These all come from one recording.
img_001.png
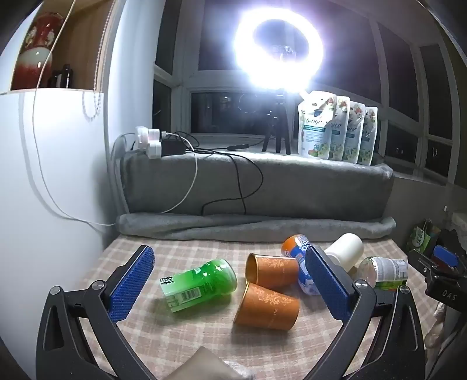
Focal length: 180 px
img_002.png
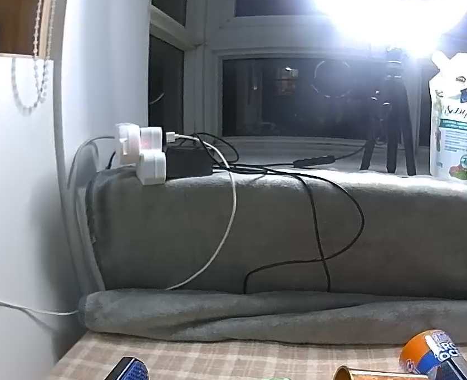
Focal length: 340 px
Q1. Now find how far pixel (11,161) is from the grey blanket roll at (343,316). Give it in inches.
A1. 18.4 inches

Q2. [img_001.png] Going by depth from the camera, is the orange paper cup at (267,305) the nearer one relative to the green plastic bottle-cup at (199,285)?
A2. yes

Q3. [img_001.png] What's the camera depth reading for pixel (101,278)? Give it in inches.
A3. 10.7 inches

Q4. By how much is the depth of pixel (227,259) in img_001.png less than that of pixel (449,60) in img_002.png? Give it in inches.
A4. 3.4 inches

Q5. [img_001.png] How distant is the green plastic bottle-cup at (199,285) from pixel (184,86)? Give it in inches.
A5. 44.9 inches

